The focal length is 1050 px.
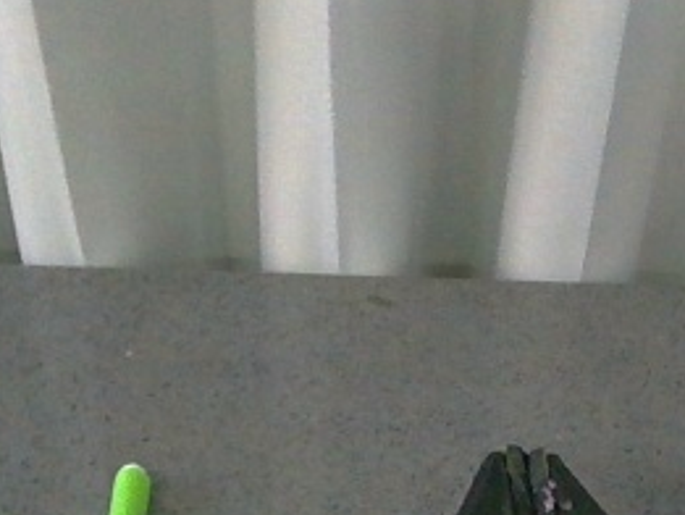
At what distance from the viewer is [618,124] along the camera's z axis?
1.884 ft

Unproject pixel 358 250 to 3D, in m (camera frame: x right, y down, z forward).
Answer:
(0.010, -0.004, 0.622)

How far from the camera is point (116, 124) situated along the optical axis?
60.2cm

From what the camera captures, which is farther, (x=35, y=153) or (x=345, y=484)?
(x=35, y=153)

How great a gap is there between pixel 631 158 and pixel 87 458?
0.33 metres

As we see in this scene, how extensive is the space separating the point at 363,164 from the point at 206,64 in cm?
10.8

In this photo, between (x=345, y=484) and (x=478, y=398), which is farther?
(x=478, y=398)

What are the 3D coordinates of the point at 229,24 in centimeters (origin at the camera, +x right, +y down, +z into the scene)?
(-6.2, -12.8, 58.6)

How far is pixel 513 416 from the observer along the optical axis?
523 mm

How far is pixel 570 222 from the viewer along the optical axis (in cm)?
60.8

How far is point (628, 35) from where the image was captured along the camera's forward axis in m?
0.54

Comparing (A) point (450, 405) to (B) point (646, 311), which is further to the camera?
(B) point (646, 311)

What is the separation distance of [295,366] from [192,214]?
0.493 ft

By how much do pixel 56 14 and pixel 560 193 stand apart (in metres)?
0.29

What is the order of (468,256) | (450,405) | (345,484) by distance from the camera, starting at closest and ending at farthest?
(345,484) → (450,405) → (468,256)

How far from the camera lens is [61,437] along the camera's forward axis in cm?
50.6

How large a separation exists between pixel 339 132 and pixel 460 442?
7.05 inches

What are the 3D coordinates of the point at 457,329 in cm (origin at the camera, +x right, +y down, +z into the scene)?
(6.6, 4.1, 59.0)

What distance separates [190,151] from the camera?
639 millimetres

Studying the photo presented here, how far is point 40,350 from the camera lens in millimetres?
568

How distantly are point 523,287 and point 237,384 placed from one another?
19.1cm

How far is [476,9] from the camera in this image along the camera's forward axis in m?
0.57

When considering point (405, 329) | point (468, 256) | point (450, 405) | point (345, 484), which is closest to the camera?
point (345, 484)
